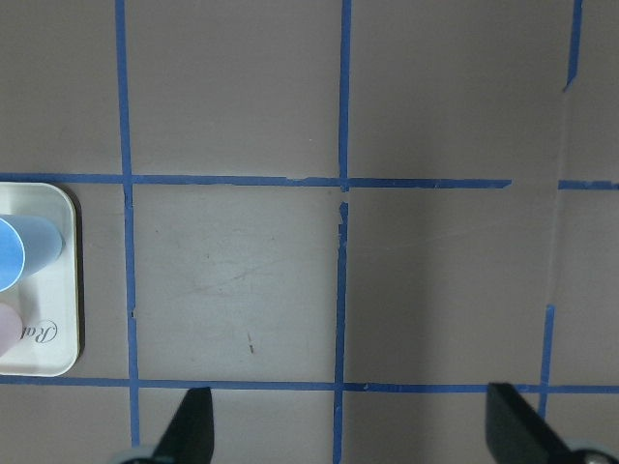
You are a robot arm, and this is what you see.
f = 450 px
1. Calculate the tool-frame translation, excluding approach, that aligns the gripper with the cup located at (31, 241). (Unit: mm) A rough figure will do. Don't use digits.
Two hundred ninety millimetres to the left and eighteen millimetres up.
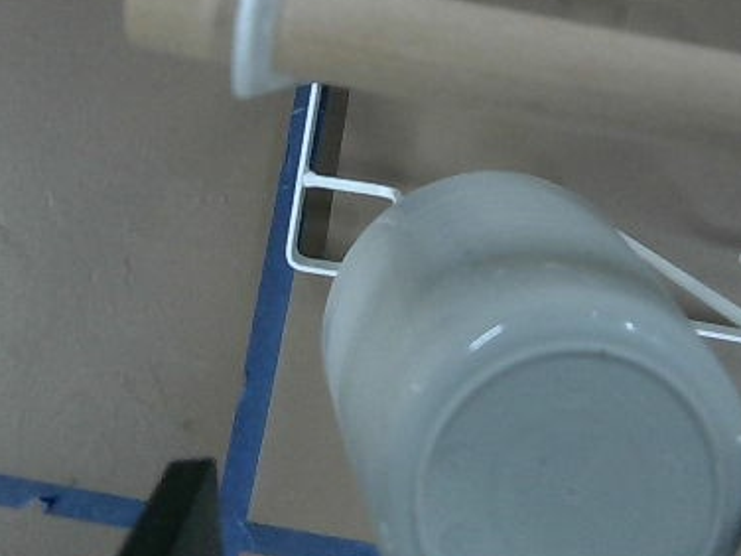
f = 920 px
2. Calculate the tool-frame translation, excluding approach, that aligns the gripper with the wooden dowel. (Unit: mm) A rough figure will do. Don't use digits.
Twenty millimetres to the left and seventy-six millimetres up.
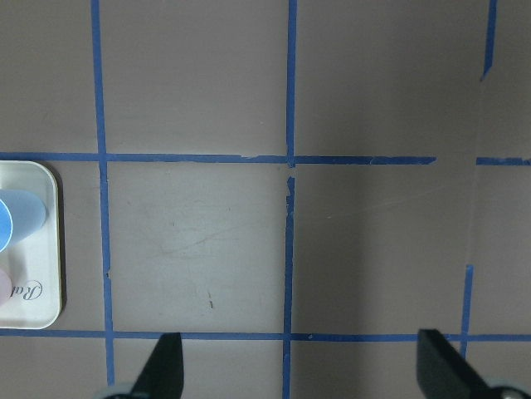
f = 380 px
3. Calculate the tool-frame translation, excluding approach, that aligns the gripper with the cup located at (22, 211). (Unit: mm) A rough figure will do. Don't use digits.
Two hundred ninety-five millimetres to the left and fourteen millimetres up.
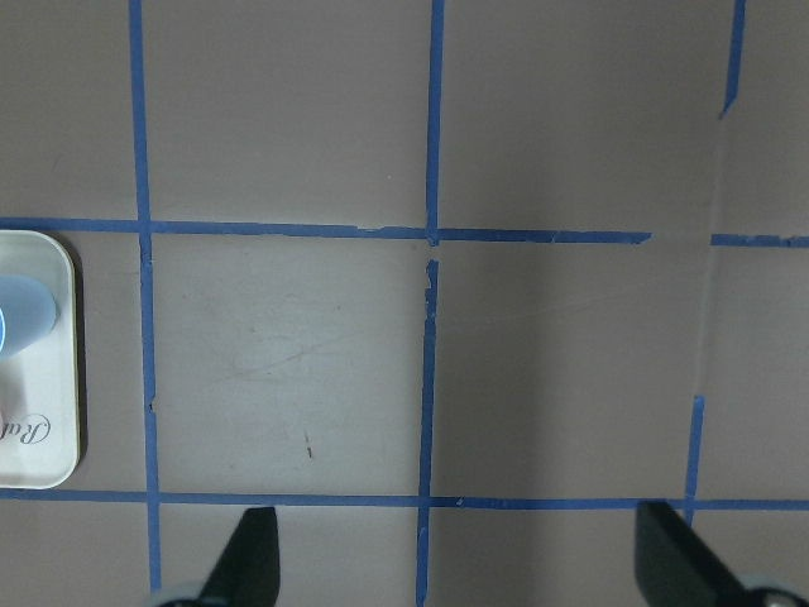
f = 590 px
4. Calculate the tool-frame translation, excluding approach, that aligns the gripper with the cup. (Unit: mm) A rough figure will do. Don't use digits.
Three hundred eight millimetres to the left and twenty-nine millimetres up.
